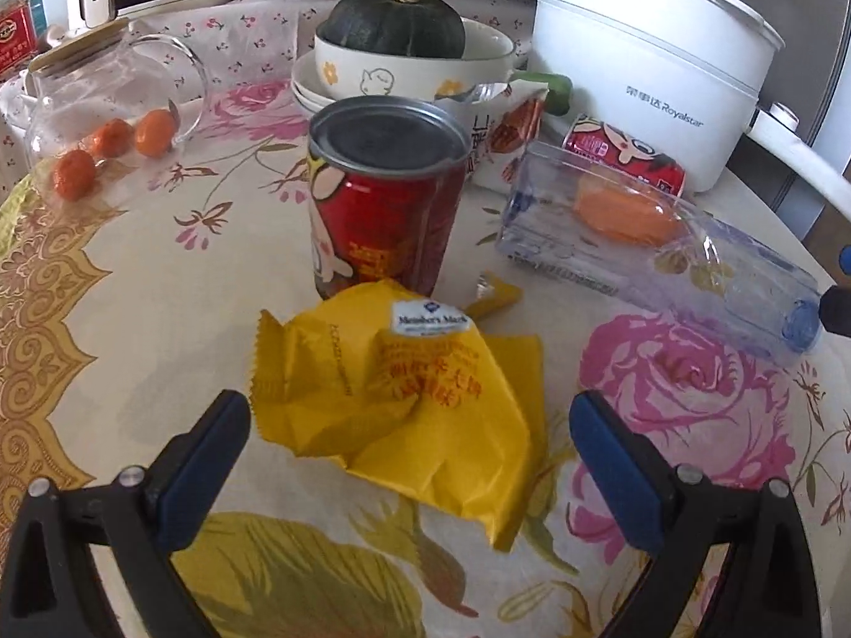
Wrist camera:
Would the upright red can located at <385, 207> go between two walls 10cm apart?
yes
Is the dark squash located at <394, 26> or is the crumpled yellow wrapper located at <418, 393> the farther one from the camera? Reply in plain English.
Farther: the dark squash
